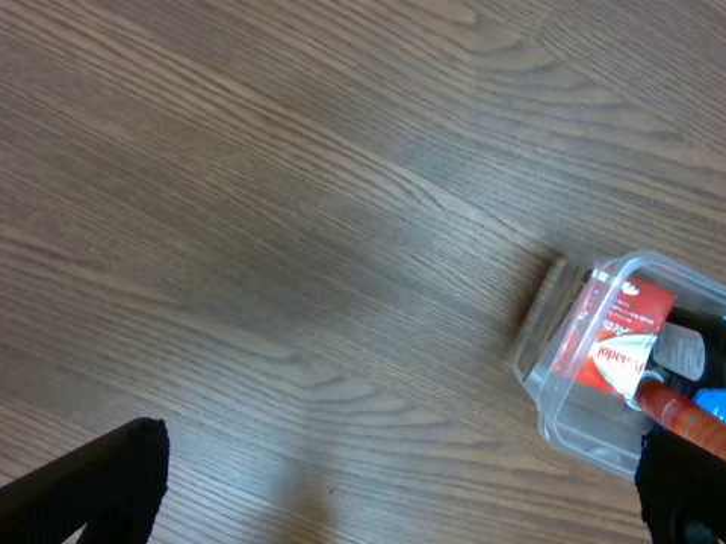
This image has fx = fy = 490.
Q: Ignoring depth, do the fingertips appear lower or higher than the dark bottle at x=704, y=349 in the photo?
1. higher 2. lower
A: 2
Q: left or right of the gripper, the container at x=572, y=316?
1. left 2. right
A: 2
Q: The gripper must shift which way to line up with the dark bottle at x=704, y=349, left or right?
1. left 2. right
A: 2
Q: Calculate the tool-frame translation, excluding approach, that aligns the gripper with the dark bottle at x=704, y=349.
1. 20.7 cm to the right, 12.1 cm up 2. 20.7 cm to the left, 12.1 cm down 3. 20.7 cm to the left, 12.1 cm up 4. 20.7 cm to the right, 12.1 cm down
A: 4
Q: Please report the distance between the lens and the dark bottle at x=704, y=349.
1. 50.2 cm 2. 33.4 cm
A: 2
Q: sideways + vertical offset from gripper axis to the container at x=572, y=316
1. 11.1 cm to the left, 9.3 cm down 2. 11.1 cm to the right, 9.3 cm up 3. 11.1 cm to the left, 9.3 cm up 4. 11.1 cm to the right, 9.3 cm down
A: 4
